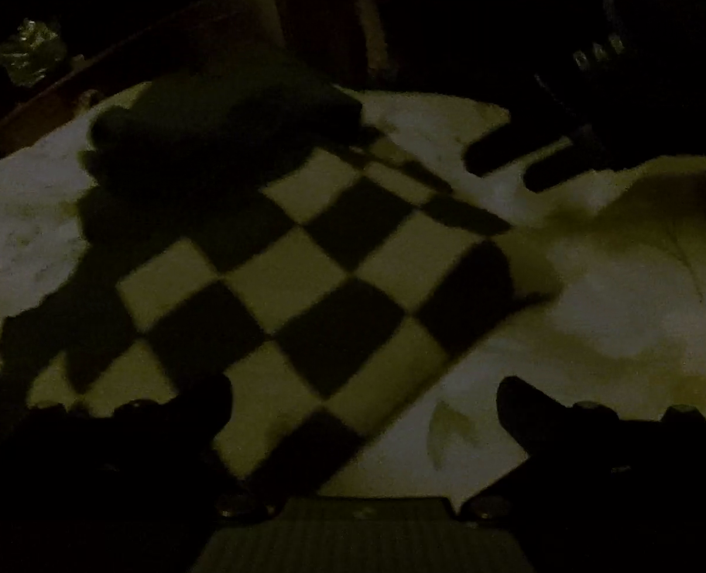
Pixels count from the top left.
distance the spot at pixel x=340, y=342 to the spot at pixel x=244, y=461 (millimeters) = 65
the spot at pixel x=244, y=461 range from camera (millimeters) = 165
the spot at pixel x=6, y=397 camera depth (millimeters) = 226
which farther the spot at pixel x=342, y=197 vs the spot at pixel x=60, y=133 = spot at pixel x=60, y=133
